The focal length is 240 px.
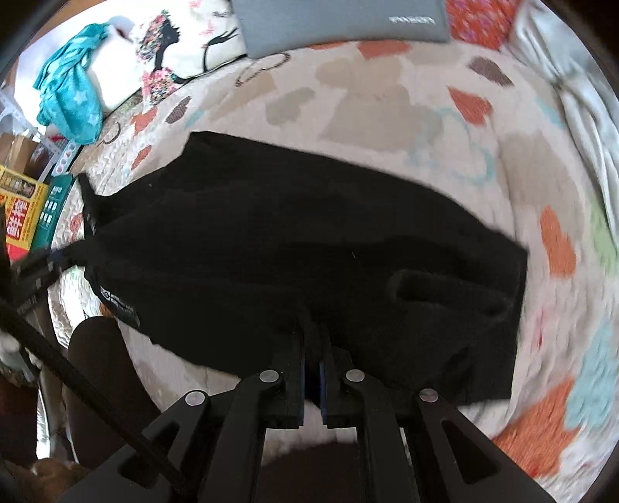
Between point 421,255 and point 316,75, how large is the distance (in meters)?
0.28

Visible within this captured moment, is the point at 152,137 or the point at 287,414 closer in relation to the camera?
the point at 287,414

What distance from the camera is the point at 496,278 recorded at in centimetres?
11.7

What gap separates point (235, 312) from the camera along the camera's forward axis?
15.8 centimetres

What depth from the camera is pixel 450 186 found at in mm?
151

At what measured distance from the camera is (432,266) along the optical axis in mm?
134

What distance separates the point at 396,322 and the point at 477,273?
0.06 meters

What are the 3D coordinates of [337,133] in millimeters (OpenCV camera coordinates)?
(30, -124, 197)

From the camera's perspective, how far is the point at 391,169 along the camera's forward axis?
169 mm

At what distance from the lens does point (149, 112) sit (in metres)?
0.42

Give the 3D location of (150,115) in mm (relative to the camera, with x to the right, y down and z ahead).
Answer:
(-393, -380, 414)

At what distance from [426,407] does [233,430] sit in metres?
0.06

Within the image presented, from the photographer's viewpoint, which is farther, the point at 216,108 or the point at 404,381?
the point at 216,108

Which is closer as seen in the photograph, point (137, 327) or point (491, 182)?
point (491, 182)

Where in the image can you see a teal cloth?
[69, 92]

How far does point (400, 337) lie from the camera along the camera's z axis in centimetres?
12.3

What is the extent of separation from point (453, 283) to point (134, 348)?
0.32m

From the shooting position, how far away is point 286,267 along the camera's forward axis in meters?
0.16
